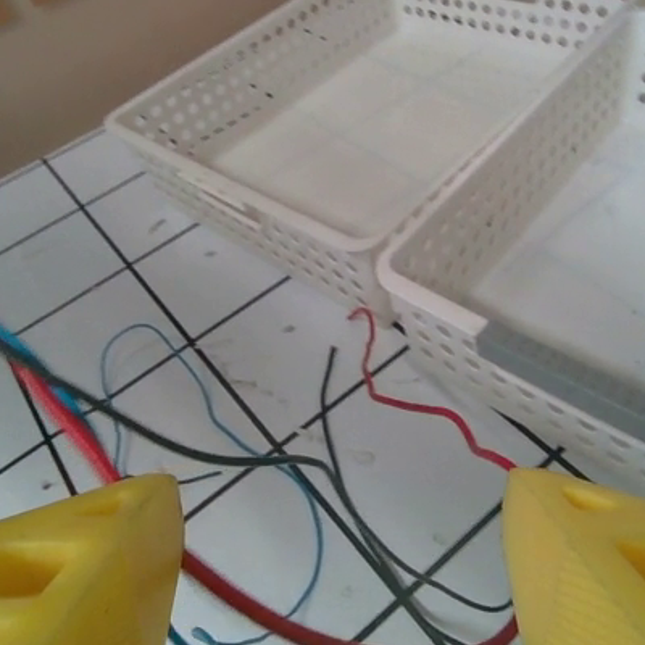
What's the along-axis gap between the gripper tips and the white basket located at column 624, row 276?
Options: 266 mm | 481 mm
266 mm
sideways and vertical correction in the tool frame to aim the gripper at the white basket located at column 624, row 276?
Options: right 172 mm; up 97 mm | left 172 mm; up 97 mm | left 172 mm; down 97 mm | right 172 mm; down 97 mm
right 172 mm; down 97 mm
